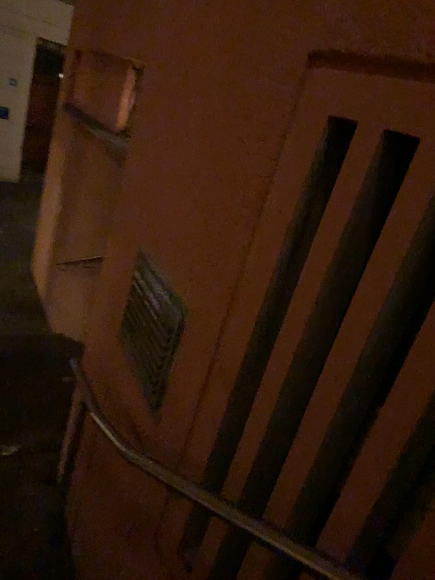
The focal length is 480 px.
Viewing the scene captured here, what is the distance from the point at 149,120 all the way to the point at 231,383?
1169mm

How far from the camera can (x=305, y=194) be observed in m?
0.96

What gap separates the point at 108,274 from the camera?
2057 mm

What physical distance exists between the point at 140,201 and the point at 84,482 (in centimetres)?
126

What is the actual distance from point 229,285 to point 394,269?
17.5 inches

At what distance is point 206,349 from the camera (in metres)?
1.24

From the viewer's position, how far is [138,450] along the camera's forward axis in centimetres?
153

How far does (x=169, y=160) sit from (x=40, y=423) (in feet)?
6.50

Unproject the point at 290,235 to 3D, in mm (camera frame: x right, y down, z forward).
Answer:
(153, -101, 1005)

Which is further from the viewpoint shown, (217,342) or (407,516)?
(217,342)

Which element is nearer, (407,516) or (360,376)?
(360,376)

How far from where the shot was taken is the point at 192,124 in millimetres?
1432

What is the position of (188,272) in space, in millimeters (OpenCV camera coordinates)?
(-79, -33, 1325)

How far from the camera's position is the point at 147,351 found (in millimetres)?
1556

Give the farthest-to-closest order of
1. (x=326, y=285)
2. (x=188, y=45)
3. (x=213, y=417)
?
(x=188, y=45) → (x=213, y=417) → (x=326, y=285)

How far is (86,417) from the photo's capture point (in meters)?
2.28

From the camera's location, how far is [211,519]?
124cm

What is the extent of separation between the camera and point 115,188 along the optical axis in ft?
14.2

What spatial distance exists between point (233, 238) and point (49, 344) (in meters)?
3.03

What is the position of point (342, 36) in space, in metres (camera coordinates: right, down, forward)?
(0.23, -0.46, 0.89)

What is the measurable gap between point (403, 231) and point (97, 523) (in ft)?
5.85

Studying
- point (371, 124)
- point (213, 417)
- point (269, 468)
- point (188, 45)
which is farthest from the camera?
point (188, 45)

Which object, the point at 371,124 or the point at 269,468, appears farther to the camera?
the point at 269,468
